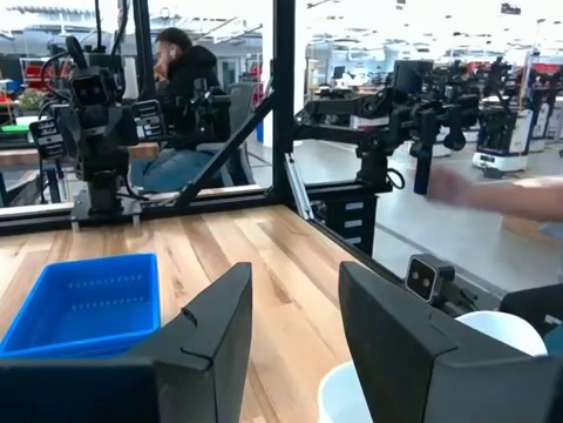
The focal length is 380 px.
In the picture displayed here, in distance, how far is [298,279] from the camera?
519 mm

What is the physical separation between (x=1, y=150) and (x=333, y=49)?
12.986 feet

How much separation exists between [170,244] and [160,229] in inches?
3.15

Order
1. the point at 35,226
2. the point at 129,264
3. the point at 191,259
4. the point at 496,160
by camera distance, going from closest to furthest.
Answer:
the point at 129,264
the point at 191,259
the point at 35,226
the point at 496,160

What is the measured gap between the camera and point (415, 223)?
336.3 centimetres

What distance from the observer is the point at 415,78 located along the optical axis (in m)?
0.785

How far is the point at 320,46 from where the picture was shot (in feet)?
15.175

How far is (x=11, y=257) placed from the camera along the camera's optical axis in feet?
1.867

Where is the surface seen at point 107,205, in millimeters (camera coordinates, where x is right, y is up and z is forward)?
(-332, 12, 707)

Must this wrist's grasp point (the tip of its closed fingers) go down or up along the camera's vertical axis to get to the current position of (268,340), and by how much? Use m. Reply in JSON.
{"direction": "down", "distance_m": 0.113}

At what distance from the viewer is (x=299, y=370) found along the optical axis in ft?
1.142

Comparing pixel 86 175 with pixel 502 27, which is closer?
pixel 86 175

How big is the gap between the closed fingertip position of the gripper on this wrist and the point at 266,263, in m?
0.457

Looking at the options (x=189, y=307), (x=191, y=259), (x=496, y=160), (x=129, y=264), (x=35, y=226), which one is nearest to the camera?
(x=189, y=307)

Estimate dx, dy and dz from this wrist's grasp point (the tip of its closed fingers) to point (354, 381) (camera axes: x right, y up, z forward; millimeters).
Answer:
(35, -75, 103)

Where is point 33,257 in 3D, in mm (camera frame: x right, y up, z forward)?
(-386, -72, 570)

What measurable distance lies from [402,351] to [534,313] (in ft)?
3.210

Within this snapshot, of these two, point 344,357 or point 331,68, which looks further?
point 331,68

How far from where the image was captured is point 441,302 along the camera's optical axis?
1.437 ft

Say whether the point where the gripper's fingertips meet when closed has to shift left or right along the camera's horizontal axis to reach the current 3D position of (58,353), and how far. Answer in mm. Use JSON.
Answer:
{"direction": "left", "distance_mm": 167}

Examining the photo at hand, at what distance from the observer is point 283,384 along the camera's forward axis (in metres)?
0.331

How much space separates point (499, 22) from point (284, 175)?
16.592ft

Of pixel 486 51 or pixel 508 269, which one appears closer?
pixel 508 269

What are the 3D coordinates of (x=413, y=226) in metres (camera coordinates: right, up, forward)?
(1.126, -0.126, 3.299)

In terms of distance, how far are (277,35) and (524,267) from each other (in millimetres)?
2597

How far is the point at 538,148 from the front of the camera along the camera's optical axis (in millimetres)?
5065

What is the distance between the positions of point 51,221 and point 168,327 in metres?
0.733
